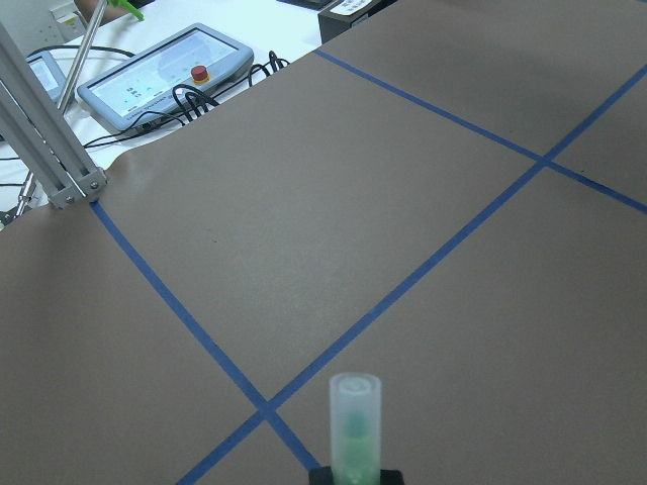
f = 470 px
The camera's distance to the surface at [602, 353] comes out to 37 cm.
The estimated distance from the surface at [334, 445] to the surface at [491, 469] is 23 cm.
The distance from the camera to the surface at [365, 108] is 61 cm.
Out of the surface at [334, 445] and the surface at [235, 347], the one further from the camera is the surface at [235, 347].
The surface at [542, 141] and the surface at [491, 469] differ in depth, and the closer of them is the surface at [491, 469].
